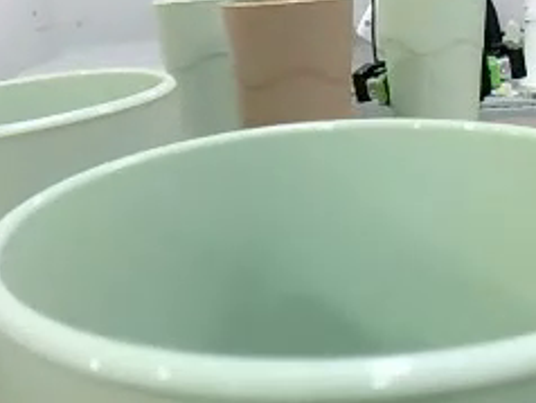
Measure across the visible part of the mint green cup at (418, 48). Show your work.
True span ≈ 8.0 cm
Edge pixels: (381, 48), (483, 48)
Apparent span = 483 - 381 = 102 px
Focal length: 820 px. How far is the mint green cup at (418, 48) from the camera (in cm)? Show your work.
Depth = focal length * true span / apparent span = 820 * 8.0 / 102 = 64.3 cm
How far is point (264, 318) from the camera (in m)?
0.140
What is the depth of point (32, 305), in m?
0.101
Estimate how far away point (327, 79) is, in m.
0.512
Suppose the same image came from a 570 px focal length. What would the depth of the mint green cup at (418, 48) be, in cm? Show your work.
Depth = focal length * true span / apparent span = 570 * 8.0 / 102 = 44.7 cm
